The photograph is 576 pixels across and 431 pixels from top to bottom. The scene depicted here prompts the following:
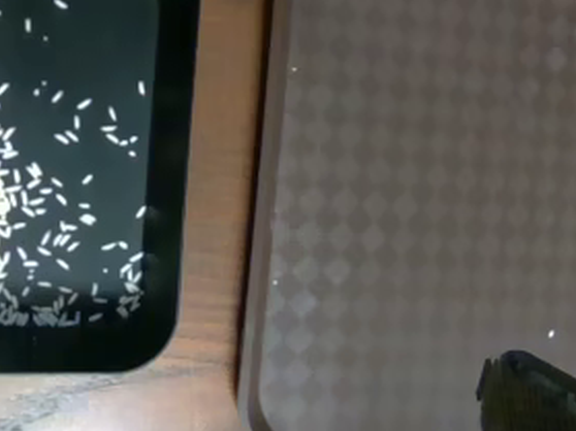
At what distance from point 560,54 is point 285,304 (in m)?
0.213

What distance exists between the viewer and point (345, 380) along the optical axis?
1.188 feet

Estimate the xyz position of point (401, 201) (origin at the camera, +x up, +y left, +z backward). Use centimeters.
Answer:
(0.8, -5.8, -36.6)

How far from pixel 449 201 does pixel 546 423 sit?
296mm

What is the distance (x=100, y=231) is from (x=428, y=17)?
0.206 meters

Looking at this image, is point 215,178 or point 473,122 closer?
point 215,178

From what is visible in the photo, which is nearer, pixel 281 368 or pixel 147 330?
pixel 147 330

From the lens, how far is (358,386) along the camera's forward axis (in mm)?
365

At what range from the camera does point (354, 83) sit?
35.0 centimetres

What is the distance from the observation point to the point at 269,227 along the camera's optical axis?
337mm

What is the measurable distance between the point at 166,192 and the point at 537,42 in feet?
0.751

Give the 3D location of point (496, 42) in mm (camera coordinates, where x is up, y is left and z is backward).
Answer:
(96, -113, -381)

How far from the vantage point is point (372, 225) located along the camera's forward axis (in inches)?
14.20

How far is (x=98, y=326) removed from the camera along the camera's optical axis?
309mm

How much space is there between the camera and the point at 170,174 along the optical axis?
0.310 metres

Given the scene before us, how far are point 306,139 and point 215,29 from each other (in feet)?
0.234

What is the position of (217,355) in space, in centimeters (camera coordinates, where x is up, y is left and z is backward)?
(-6.8, 3.6, -33.5)

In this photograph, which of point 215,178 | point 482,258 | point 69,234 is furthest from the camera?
point 482,258

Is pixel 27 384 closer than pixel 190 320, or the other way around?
pixel 27 384

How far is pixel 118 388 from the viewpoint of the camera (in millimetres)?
317

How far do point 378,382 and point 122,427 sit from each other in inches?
5.31

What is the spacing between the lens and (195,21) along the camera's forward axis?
0.293 metres

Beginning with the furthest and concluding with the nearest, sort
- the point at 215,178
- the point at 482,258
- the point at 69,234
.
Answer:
1. the point at 482,258
2. the point at 215,178
3. the point at 69,234
